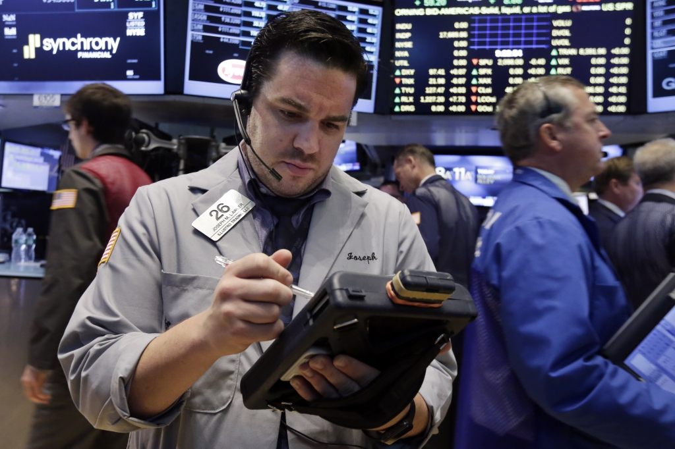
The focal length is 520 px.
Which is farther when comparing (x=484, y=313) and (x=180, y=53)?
(x=180, y=53)

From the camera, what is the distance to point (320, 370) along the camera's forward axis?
29.0 inches

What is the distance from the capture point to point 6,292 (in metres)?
2.92

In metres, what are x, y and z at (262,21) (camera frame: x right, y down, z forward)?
(-0.42, -1.15, 2.93)

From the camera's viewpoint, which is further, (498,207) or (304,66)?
(498,207)

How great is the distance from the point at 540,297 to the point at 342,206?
50 centimetres

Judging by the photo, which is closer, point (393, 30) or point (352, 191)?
point (352, 191)

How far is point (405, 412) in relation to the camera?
2.88 ft

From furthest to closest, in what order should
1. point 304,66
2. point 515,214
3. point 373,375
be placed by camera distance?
1. point 515,214
2. point 304,66
3. point 373,375

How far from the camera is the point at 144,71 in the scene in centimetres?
295

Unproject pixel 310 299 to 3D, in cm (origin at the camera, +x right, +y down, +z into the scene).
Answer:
(-4, 10, 71)

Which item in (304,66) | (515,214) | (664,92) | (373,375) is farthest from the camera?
(664,92)

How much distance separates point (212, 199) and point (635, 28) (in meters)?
2.80

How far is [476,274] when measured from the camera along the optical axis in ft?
4.62

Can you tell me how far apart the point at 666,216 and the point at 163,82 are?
2.60 m

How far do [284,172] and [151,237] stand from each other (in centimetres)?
29

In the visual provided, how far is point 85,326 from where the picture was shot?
2.99 ft

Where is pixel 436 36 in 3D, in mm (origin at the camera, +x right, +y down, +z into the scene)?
(574, -1095, 3016)

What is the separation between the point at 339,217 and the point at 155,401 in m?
0.50

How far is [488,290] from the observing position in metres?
1.35

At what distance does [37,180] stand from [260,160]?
4.22 meters

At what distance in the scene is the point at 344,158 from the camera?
4711 mm

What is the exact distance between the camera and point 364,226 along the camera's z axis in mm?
1119
